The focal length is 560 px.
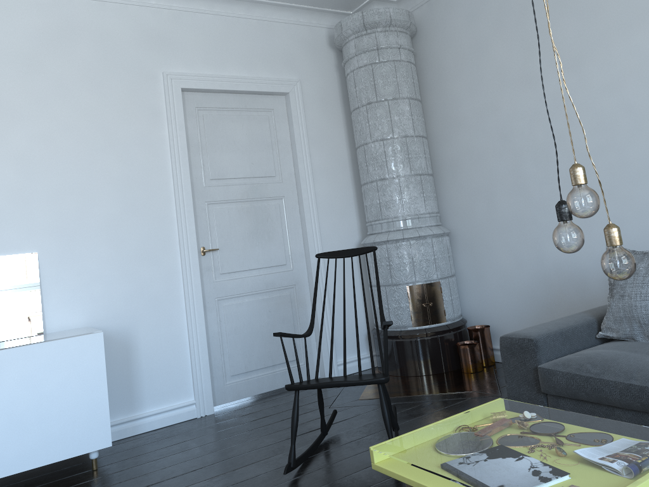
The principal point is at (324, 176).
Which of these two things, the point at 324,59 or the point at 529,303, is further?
the point at 324,59

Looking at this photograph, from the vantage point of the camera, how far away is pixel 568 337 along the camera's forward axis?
9.02ft

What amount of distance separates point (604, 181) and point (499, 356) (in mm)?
1585

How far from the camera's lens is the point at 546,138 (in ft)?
12.6

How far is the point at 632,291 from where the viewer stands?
2691 mm

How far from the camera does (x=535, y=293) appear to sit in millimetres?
3969

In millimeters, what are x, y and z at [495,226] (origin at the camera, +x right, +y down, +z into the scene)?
(1302, 379, 4254)

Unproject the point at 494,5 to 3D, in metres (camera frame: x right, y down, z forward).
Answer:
(1.27, -1.28, 4.17)

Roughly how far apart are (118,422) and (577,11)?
13.0 ft

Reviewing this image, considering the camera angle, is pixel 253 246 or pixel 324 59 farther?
pixel 324 59

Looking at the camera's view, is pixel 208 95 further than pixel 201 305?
Yes

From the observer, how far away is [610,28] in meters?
3.43

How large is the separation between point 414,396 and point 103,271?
220cm

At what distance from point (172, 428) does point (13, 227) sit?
1.64 metres

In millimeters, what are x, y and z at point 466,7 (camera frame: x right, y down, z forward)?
(1121, -1331, 4398)

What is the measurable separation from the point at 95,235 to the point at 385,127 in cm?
228

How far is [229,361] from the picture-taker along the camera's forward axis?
4.09 meters

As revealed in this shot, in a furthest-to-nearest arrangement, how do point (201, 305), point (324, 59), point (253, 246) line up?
point (324, 59) > point (253, 246) > point (201, 305)

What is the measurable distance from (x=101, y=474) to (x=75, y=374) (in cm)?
54

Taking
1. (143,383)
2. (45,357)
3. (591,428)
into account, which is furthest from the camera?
(591,428)

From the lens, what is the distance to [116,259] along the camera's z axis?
375 cm

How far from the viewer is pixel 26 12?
3.73m

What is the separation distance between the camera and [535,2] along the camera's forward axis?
3.87m
